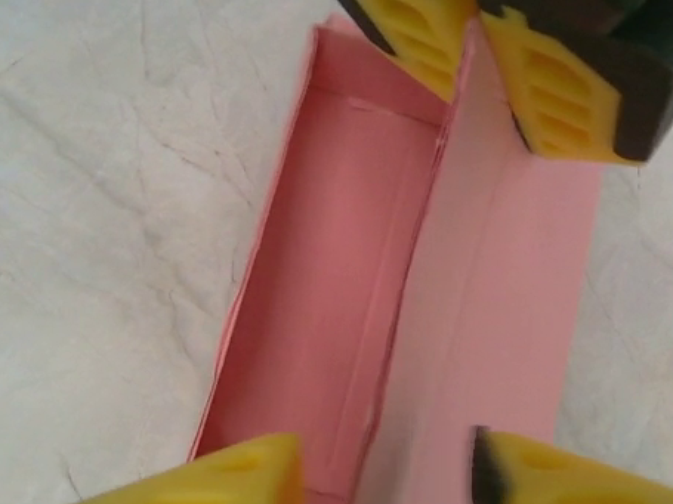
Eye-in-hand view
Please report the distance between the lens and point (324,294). 219 mm
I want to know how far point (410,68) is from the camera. 114 mm
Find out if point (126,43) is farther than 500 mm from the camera no
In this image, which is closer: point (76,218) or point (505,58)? point (505,58)
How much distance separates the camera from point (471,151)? 105 mm
